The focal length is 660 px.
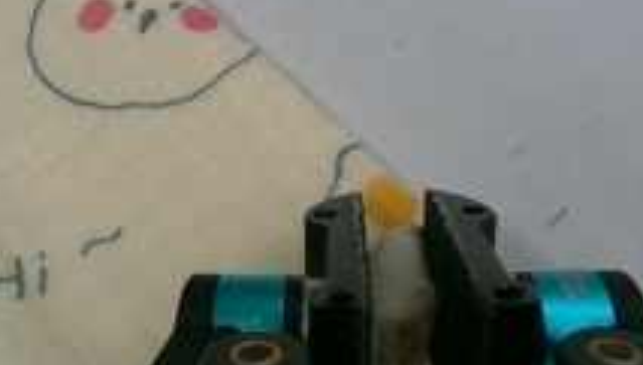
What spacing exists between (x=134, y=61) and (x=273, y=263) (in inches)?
2.23

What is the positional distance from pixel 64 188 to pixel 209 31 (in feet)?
0.137

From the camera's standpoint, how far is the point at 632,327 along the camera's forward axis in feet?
0.239

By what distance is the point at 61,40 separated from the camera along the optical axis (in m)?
0.146

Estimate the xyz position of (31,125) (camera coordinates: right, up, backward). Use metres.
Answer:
(-0.060, 0.012, -0.138)

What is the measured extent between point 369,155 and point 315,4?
4.8cm

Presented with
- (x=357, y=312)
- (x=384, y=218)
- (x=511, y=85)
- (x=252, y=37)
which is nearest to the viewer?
(x=357, y=312)

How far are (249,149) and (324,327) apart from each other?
5.2 centimetres

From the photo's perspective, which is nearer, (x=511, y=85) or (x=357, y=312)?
(x=357, y=312)

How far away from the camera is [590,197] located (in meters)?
0.112

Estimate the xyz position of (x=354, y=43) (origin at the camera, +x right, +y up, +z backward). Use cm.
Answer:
(0.7, 2.9, -14.0)

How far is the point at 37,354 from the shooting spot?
0.108 metres

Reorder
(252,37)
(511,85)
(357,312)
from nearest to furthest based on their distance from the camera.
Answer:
1. (357,312)
2. (511,85)
3. (252,37)

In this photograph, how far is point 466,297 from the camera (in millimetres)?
76

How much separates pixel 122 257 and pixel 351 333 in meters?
0.056

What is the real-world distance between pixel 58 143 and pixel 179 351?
0.073 m

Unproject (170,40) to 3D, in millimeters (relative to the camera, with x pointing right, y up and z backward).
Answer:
(-30, 28, -134)

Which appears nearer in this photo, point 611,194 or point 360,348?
point 360,348

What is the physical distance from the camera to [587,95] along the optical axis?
121 mm

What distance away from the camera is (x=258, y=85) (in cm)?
12.3

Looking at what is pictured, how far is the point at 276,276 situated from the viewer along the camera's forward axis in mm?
82

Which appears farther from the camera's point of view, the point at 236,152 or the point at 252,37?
the point at 252,37

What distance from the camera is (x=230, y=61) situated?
0.419ft
